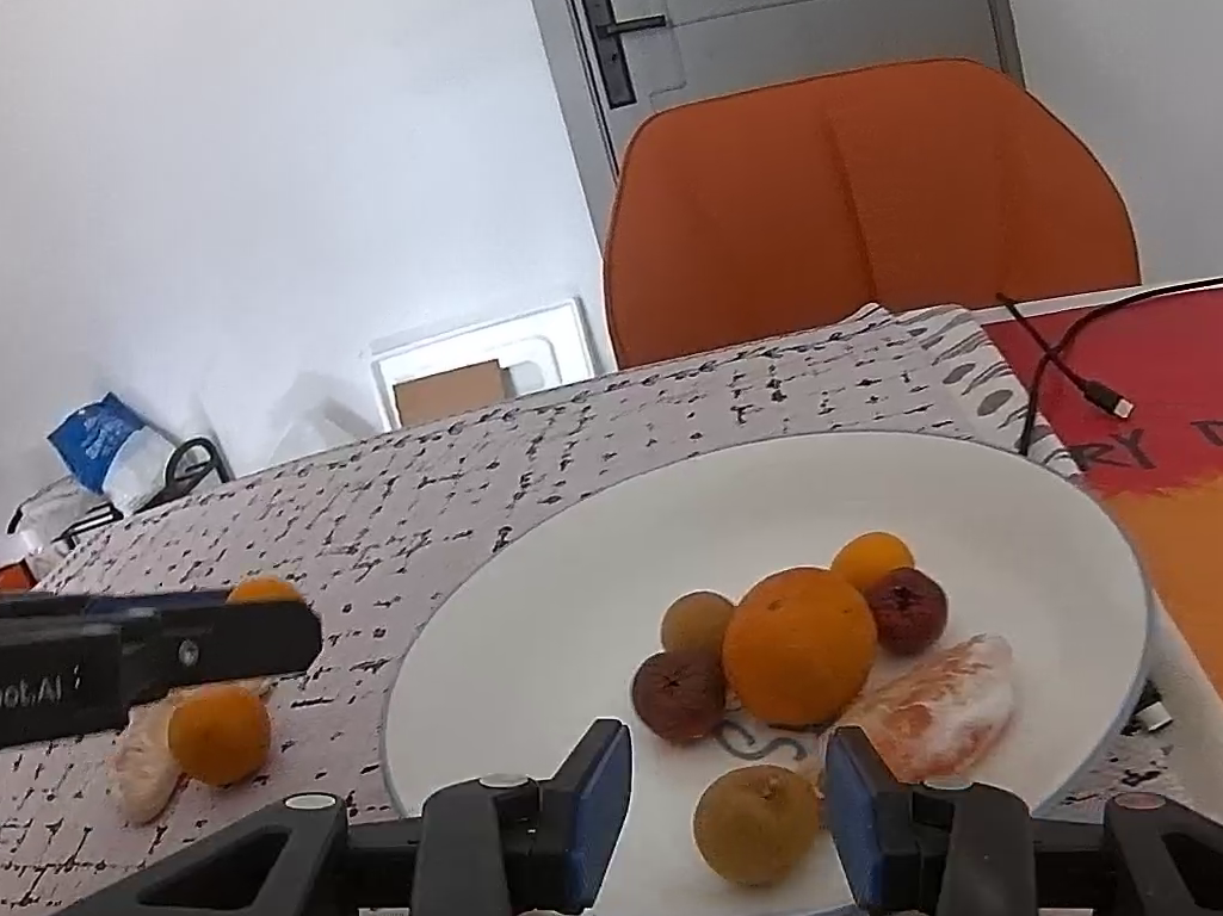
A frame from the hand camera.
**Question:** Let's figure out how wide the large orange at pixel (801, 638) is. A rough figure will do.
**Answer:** Measured across, the large orange at pixel (801, 638) comes to 4cm.

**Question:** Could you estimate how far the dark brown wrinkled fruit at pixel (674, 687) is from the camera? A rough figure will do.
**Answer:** Measured from the camera, the dark brown wrinkled fruit at pixel (674, 687) is 23cm away.

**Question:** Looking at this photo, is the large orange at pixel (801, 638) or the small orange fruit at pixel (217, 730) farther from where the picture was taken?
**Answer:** Of the large orange at pixel (801, 638) and the small orange fruit at pixel (217, 730), the one sitting further away is the small orange fruit.

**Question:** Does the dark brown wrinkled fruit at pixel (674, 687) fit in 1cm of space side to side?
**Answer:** no

